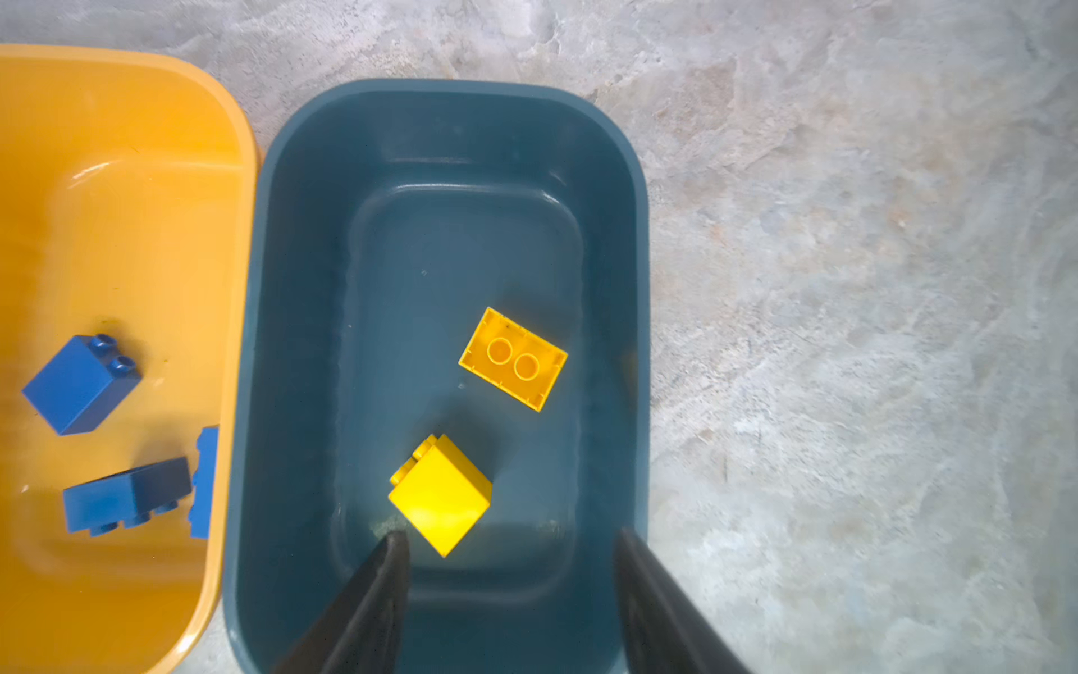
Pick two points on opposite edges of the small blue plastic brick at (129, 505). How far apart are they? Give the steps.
Actual size: about 2.5 cm
Edge pixels: (121, 472), (135, 526)
Apparent size = sqrt((135 - 121)^2 + (526 - 472)^2) = 56 px
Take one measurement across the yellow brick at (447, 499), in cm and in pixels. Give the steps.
Actual size: about 4.3 cm
Edge pixels: (408, 458), (472, 525)
Apparent size = sqrt((472 - 408)^2 + (525 - 458)^2) = 93 px
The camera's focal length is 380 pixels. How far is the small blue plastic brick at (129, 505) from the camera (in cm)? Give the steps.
Depth = focal length * actual size / apparent size = 380 * 2.5 / 56 = 17.0 cm
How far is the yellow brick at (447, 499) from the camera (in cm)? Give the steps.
Depth = focal length * actual size / apparent size = 380 * 4.3 / 93 = 17.6 cm
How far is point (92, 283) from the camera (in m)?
0.21
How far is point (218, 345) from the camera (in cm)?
21.4
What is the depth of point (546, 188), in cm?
21.4
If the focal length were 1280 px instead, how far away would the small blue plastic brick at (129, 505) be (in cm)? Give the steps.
Depth = focal length * actual size / apparent size = 1280 * 2.5 / 56 = 57.1 cm
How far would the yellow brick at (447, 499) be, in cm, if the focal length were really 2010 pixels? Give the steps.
Depth = focal length * actual size / apparent size = 2010 * 4.3 / 93 = 92.9 cm
